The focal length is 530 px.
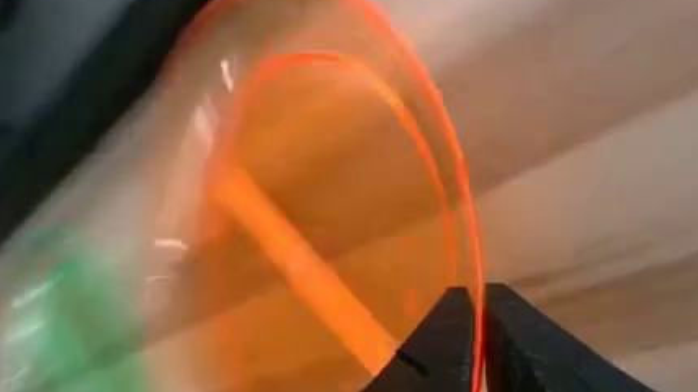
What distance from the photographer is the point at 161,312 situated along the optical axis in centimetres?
23.9

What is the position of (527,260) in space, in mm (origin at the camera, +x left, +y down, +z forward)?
(-42, 15, 121)

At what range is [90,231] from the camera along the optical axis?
0.287 m

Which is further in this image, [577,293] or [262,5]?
[262,5]

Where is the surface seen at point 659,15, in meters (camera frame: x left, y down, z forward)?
(-0.064, -0.037, 0.102)

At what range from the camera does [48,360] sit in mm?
326

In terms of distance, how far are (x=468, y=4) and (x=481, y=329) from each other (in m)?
0.086

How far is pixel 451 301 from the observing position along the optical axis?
92mm

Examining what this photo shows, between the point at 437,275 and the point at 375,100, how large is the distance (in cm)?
5.3

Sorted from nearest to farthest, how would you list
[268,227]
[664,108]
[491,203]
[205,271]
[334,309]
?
[664,108]
[491,203]
[334,309]
[268,227]
[205,271]

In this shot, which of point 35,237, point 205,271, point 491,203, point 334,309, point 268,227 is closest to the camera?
point 491,203

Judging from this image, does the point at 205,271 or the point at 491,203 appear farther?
the point at 205,271

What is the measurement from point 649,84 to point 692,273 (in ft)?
0.130

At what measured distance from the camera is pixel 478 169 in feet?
0.430

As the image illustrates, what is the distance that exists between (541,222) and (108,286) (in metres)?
0.225

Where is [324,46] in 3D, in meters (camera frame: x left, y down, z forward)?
(0.007, -0.046, 0.170)

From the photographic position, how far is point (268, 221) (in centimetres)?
18.7

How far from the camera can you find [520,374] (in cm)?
7.0

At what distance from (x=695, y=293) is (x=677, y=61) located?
0.047 meters

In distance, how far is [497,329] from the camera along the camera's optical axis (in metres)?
0.082

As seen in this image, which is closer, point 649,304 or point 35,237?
point 649,304

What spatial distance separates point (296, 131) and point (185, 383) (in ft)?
0.390

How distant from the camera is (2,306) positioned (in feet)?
1.252
